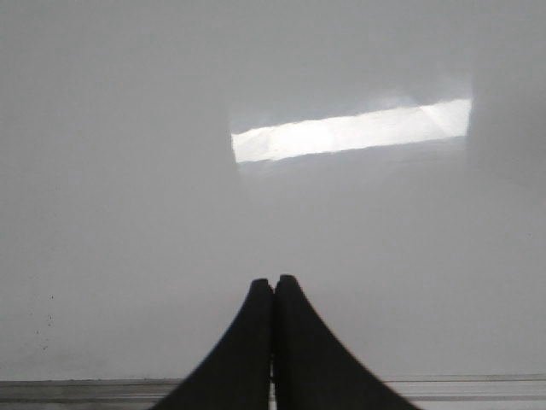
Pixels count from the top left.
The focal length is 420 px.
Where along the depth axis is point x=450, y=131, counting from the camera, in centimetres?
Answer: 25.1 centimetres.
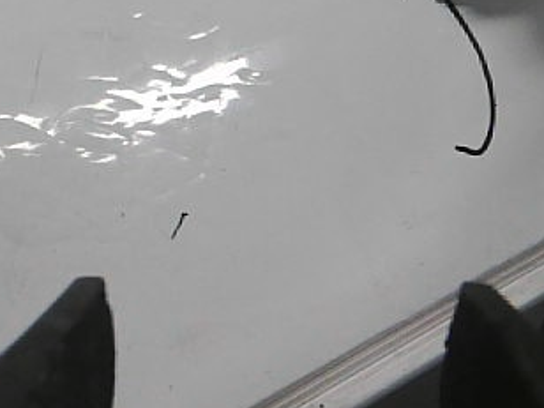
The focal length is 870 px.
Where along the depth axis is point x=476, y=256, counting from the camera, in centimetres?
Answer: 32.2 centimetres.
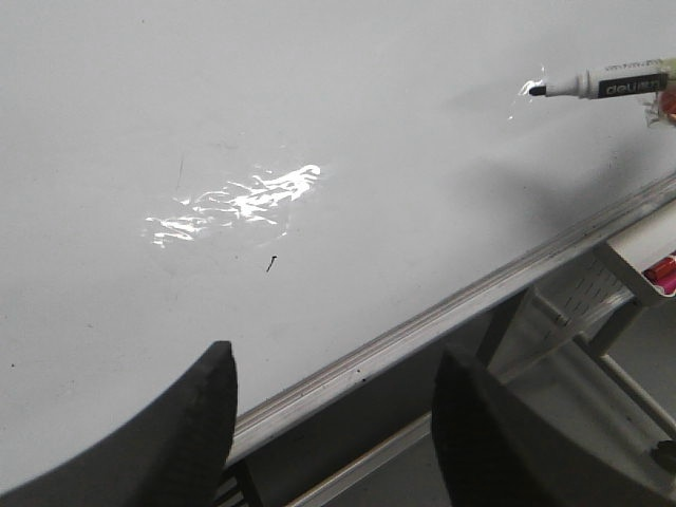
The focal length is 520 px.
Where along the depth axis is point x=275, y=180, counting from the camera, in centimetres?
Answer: 26.6 centimetres.
